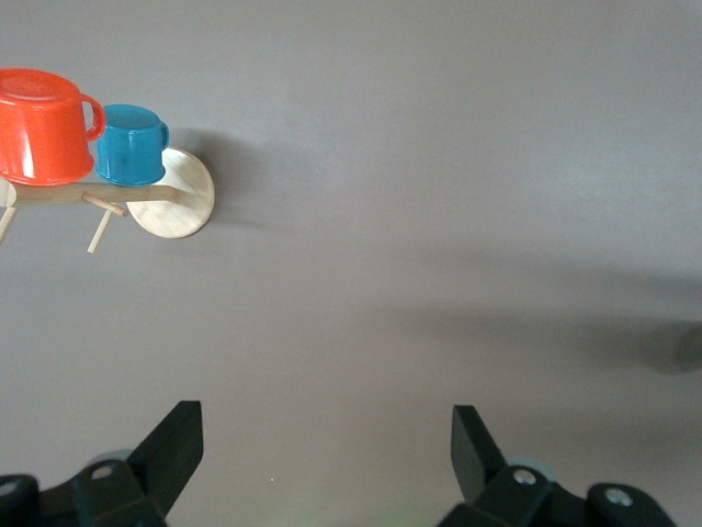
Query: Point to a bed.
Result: Bed not visible.
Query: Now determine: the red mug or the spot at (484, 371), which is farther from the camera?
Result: spot at (484, 371)
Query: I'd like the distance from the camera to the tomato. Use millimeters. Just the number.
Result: No tomato visible.
